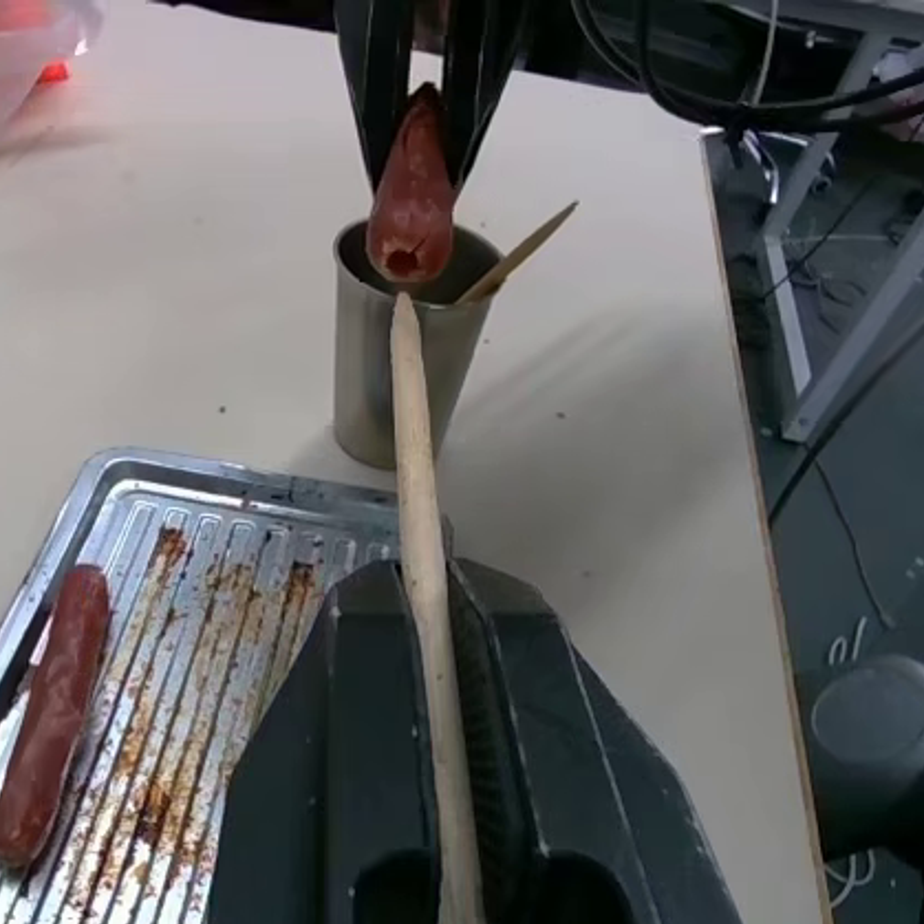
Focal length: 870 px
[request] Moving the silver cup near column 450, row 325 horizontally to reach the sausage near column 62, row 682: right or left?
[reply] left
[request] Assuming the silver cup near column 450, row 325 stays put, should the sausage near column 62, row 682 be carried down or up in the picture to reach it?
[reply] up
